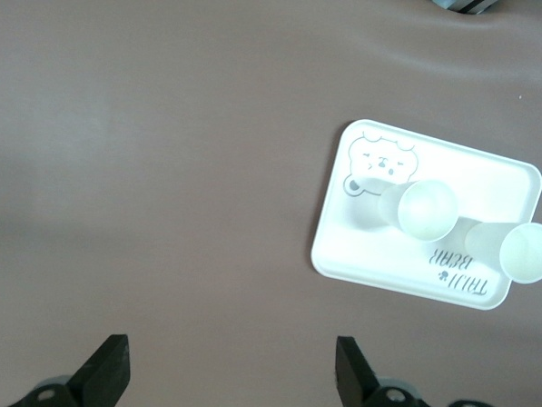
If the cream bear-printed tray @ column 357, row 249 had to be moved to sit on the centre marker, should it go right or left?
Left.
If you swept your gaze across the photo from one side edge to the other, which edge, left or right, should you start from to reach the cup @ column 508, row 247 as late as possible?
Left.
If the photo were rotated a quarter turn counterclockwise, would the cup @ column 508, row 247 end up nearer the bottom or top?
Top.
